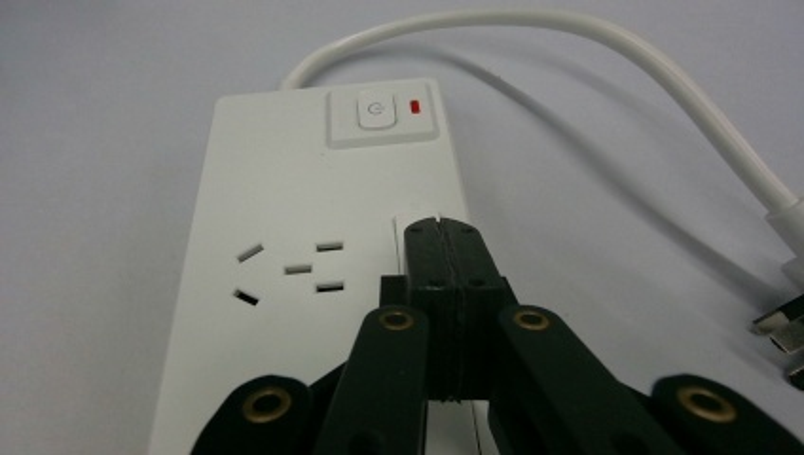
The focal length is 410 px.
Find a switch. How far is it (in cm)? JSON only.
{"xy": [376, 99], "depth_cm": 14.6}
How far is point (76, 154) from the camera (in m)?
0.174
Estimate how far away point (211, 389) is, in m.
0.100
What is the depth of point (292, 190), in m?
0.130
